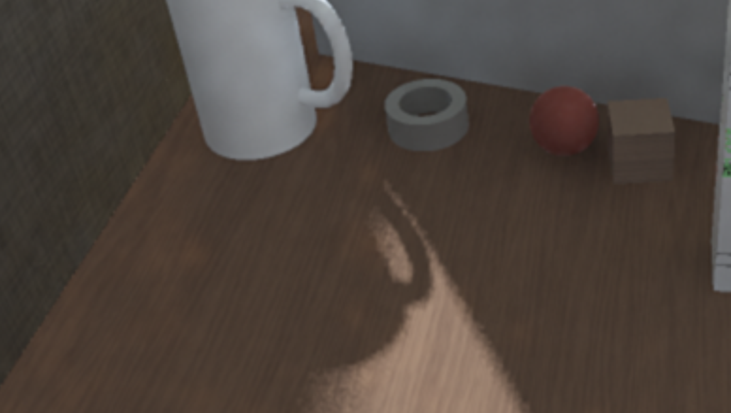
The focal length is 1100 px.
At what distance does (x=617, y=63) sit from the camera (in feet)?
2.096

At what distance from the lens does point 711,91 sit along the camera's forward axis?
2.031 ft

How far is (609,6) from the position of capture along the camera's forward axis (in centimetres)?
61.8

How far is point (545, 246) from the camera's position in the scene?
56.9 centimetres
